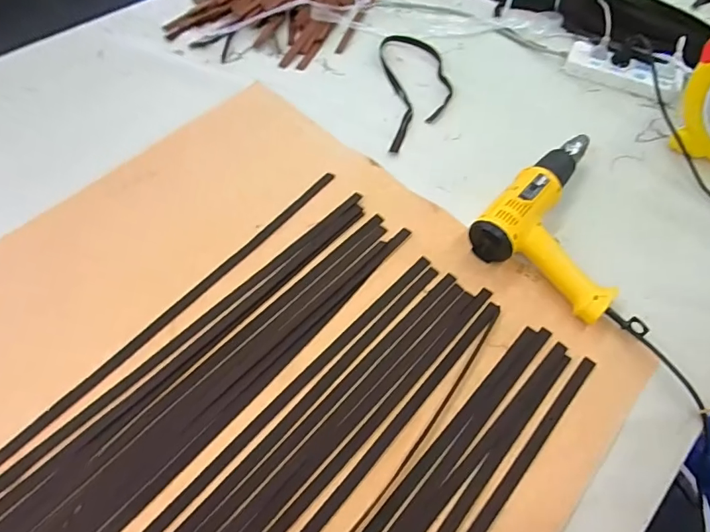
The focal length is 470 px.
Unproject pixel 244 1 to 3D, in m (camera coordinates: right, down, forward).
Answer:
(-0.221, -0.534, 0.955)

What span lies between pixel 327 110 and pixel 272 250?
0.30 meters

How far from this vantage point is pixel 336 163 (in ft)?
2.47

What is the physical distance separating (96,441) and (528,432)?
1.601 feet

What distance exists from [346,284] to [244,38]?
589 millimetres

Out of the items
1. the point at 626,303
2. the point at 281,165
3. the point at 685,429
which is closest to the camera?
the point at 685,429

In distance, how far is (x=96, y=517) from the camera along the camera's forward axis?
50.1cm

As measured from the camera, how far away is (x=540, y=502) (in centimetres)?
47.5

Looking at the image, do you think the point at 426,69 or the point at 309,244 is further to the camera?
the point at 426,69

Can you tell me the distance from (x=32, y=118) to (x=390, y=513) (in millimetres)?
867

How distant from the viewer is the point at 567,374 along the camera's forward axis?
1.819 ft

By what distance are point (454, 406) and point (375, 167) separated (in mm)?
394

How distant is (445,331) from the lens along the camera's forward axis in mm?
601

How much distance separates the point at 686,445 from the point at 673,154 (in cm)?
47.9

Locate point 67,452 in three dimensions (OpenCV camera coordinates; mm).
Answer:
(-315, 207, 537)

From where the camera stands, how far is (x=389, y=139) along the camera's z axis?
78.3 centimetres

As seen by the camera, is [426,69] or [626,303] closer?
[626,303]

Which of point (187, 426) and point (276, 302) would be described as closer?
point (187, 426)

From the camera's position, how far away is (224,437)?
539mm

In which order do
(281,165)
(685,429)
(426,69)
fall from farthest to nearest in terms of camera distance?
(426,69) > (281,165) > (685,429)

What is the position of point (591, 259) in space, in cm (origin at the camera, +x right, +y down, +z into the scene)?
(35.0, -1.0, 66.4)

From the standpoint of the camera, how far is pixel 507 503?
481 millimetres

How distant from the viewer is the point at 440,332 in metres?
0.60
